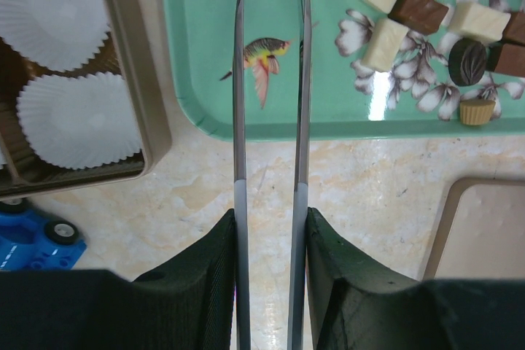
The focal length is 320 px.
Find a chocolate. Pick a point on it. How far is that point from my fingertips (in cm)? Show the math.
Where the fingertips would meet: pixel (272, 216), depth ≈ 14.9 cm
Chocolate: pixel (468, 52), depth ≈ 23.4 cm
Ahead = object depth − fingertip depth = 23.4 − 14.9 = 8.5 cm
Right of the fingertips ≈ 14.7 cm
Down from the fingertips ≈ -11.1 cm
Straight-line distance = √(ahead² + right² + down²) = √(8.5² + 14.7² + (-11.1)²) = 20.3 cm
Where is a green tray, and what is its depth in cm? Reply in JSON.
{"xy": [367, 105], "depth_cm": 25.8}
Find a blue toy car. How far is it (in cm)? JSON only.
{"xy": [11, 240], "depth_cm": 24.6}
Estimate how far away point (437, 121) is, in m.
0.27
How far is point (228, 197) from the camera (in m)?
0.28
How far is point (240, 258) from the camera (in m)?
0.12
